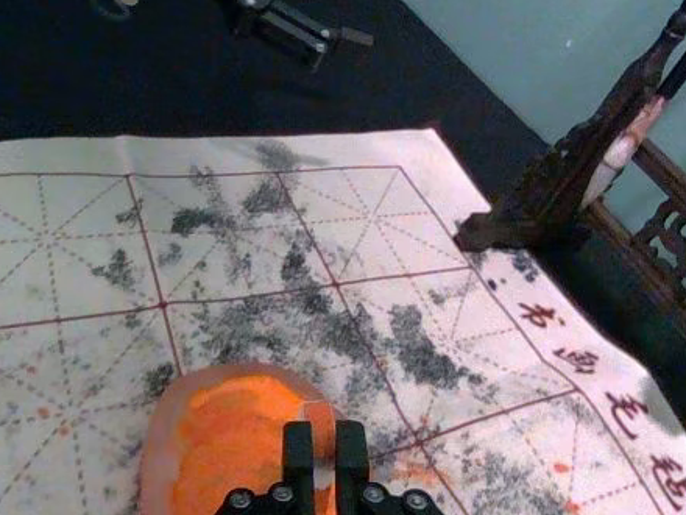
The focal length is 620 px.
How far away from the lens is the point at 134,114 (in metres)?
0.40

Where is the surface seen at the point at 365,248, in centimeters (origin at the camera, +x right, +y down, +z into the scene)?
(1.3, -0.5, 37.7)

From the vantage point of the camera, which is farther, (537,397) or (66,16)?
(66,16)

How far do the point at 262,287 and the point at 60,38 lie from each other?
0.27 meters

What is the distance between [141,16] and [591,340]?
0.42 metres

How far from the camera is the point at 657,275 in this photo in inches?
13.32

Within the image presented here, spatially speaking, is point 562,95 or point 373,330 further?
point 562,95

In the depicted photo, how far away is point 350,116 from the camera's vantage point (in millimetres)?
481

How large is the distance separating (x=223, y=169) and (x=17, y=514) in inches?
9.21

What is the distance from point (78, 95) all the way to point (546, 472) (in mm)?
358

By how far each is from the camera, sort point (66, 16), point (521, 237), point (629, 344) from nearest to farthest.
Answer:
point (629, 344), point (521, 237), point (66, 16)

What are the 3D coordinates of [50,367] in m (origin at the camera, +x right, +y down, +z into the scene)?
(-0.128, 0.048, 0.260)

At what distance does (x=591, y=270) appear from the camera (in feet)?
1.40

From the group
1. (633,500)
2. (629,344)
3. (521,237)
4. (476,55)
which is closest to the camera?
(633,500)

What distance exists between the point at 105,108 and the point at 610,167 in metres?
0.31

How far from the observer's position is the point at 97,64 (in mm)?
430

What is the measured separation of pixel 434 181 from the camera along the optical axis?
0.45 metres

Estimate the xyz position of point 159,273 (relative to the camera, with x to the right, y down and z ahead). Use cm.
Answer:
(-9.6, 0.8, 31.4)

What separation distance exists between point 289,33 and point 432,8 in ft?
1.29

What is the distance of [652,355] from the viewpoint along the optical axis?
380mm

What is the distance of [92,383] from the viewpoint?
0.26 meters

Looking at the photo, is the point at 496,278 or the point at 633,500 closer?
the point at 633,500

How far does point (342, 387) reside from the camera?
11.83 inches
